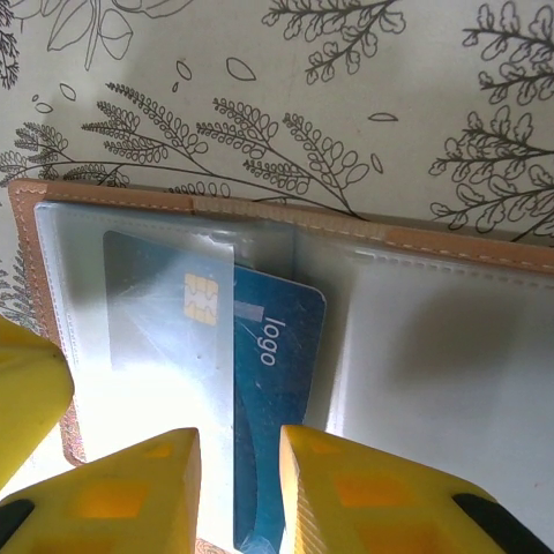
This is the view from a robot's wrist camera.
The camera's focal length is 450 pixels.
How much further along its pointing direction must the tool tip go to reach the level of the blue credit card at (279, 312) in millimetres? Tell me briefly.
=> Approx. 14 millimetres.
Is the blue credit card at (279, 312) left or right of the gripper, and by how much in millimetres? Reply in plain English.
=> For the blue credit card at (279, 312): 8 millimetres to the right.
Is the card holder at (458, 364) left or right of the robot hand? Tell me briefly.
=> My answer: right.
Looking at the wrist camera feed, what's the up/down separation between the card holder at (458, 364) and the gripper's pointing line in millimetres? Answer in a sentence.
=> It's 20 millimetres up.
